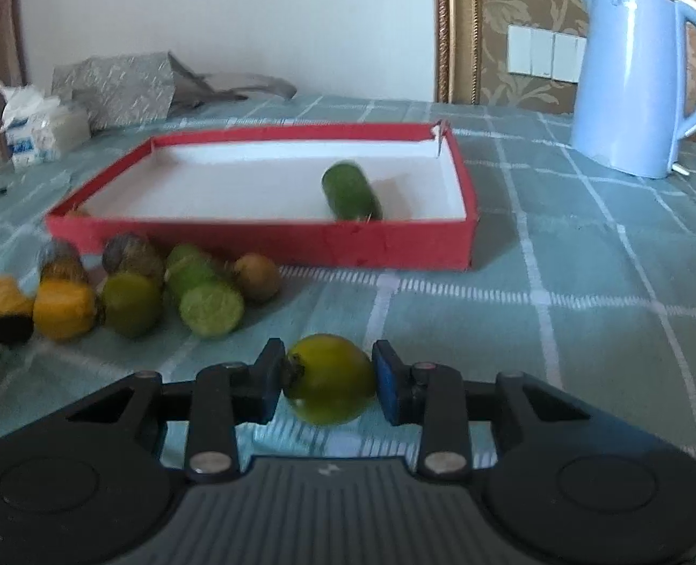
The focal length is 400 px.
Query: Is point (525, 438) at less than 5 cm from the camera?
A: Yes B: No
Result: B
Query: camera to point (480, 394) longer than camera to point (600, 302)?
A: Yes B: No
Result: B
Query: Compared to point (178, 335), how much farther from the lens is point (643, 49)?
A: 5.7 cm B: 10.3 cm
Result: B
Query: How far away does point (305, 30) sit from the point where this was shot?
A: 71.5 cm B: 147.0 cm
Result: A
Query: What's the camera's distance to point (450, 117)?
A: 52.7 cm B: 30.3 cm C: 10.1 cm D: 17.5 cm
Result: A
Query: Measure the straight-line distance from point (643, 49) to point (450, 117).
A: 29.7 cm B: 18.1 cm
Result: A
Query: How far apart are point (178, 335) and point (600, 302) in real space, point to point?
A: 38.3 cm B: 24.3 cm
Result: B
